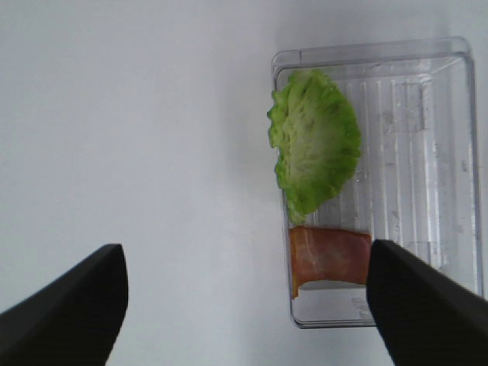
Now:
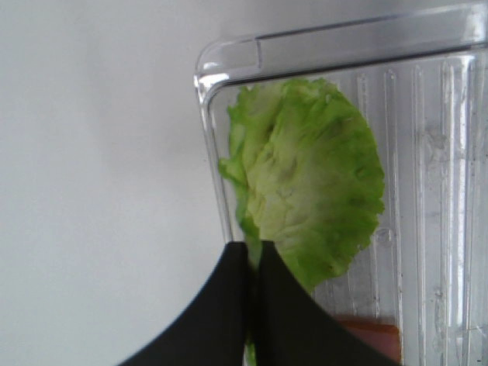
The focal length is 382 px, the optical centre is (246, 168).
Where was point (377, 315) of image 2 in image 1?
[358, 228]
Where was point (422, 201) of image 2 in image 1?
[382, 155]
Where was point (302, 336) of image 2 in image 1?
on the gripper
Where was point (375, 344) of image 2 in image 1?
[356, 245]
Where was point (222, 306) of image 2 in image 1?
on the gripper
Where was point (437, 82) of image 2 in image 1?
[388, 89]
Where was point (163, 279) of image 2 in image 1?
[230, 197]
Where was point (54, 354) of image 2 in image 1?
[154, 247]
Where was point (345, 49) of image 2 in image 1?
[340, 69]
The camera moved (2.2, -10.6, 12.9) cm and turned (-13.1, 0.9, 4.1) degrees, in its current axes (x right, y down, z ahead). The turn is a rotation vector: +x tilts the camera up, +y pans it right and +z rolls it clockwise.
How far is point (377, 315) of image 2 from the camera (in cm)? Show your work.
In image 1: (358, 228)
Lens distortion: small
Corrected for the turn = (358, 228) rotated by (13.1, -0.9, -4.1) degrees = (352, 132)
Disparity in y = 132 − 315 = -183 px
Pixels from centre = 132 − 168 = -36 px
Depth = (focal length × move down − pixels from centre × move ahead) ÷ disparity = (382 × (-10.6) − (-36) × 12.9) ÷ (-183) = (-4049.2 − (-464.4)) ÷ (-183) = -3584.8 ÷ (-183) = 19.6 cm
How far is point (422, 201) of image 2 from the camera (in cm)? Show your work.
In image 1: (382, 155)
Lens distortion: small
Corrected for the turn = (382, 155) rotated by (13.1, -0.9, -4.1) degrees = (376, 56)
Disparity in y = 56 − 201 = -145 px
Pixels from centre = 56 − 168 = -112 px
Depth = (focal length × move down − pixels from centre × move ahead) ÷ disparity = (382 × (-10.6) − (-112) × 12.9) ÷ (-145) = (-4049.2 − (-1444.8)) ÷ (-145) = -2604.4 ÷ (-145) = 18.0 cm
